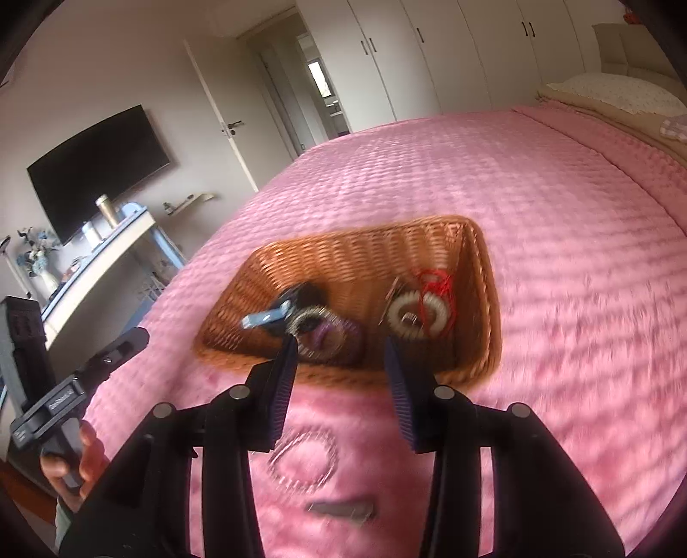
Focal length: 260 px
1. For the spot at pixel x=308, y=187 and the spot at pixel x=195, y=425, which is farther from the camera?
spot at pixel x=308, y=187
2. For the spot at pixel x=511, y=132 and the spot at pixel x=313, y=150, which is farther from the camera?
spot at pixel x=313, y=150
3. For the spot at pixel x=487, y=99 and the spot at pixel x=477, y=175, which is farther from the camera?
spot at pixel x=487, y=99
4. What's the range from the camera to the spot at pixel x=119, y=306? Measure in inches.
45.1
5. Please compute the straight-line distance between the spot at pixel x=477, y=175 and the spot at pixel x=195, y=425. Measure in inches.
21.4
